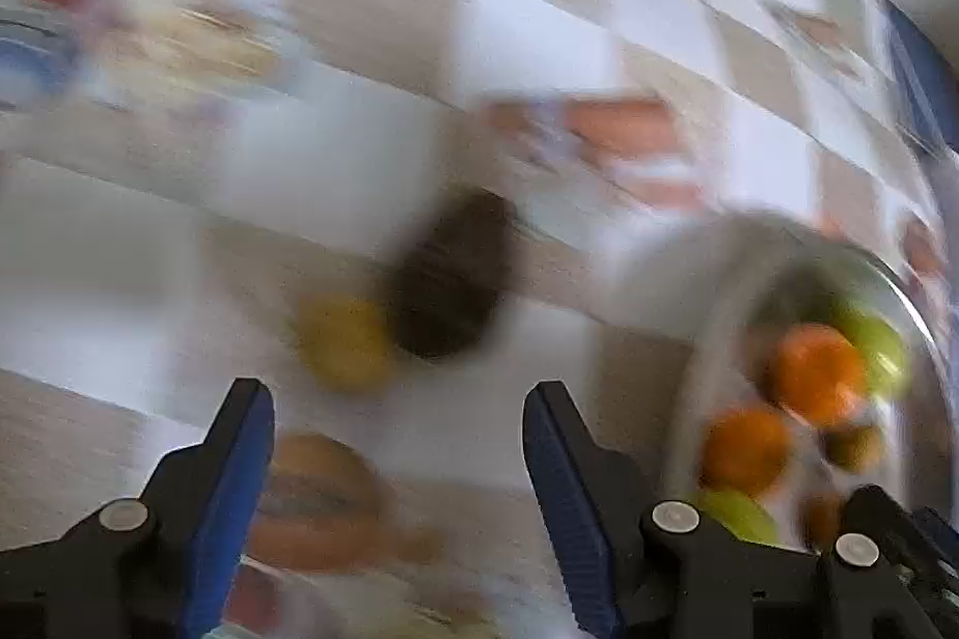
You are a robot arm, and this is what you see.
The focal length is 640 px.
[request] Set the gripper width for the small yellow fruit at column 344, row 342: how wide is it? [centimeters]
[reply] Approximately 2.5 centimeters.
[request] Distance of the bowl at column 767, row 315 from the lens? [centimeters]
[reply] Roughly 23.1 centimeters from the viewpoint.
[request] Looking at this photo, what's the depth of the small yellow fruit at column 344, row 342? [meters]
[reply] Somewhere near 0.160 meters.
